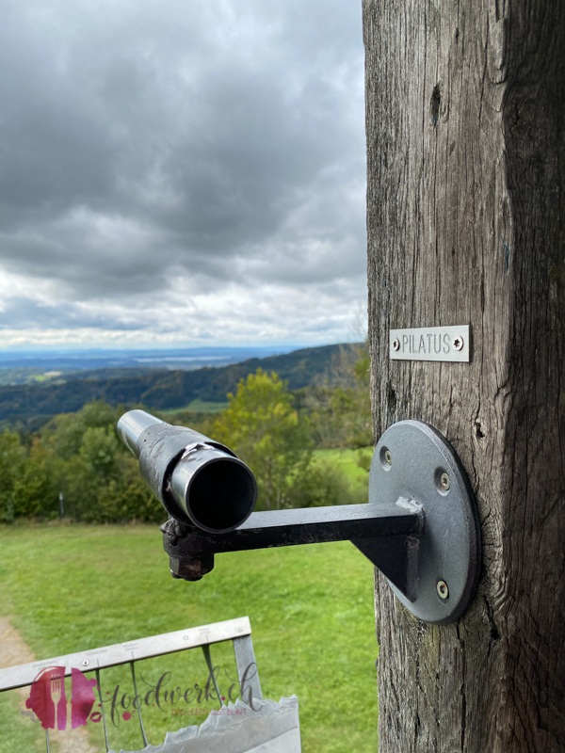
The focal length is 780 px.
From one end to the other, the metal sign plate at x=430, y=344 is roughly 6 cm.
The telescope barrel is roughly 5 cm across.
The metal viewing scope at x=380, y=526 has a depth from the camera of 58 cm.
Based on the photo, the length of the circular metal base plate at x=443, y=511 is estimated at 15 cm.
